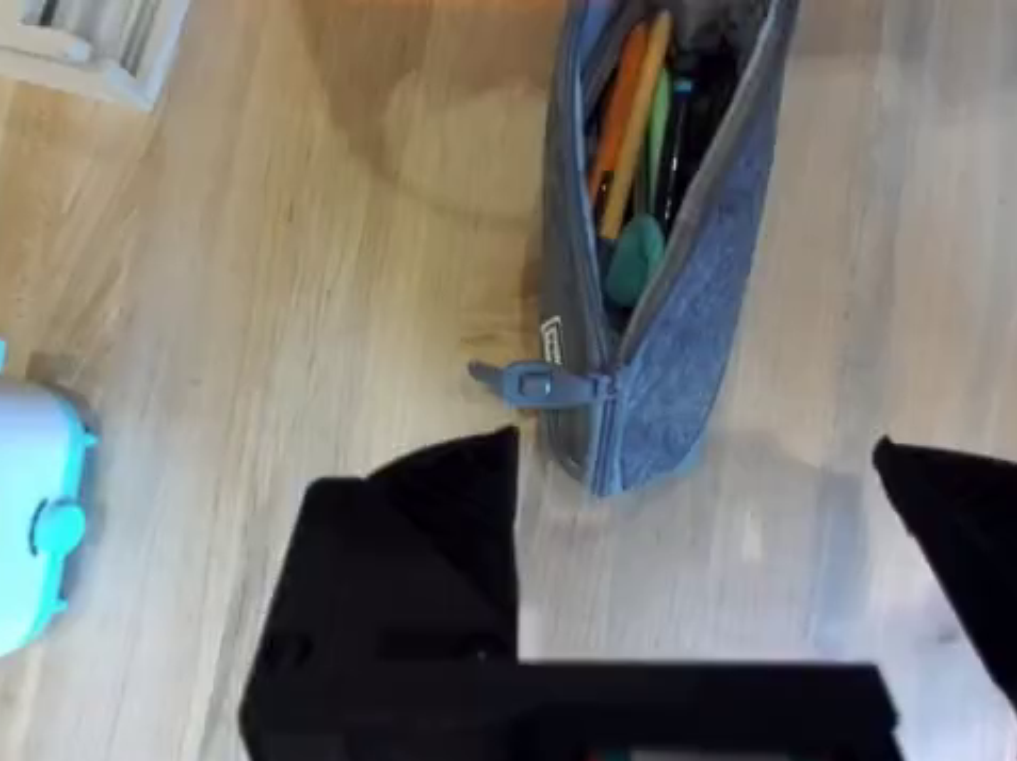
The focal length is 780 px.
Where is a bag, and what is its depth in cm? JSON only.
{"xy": [621, 384], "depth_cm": 28.9}
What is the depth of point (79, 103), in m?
0.431
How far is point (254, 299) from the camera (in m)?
0.406
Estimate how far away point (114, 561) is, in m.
0.400
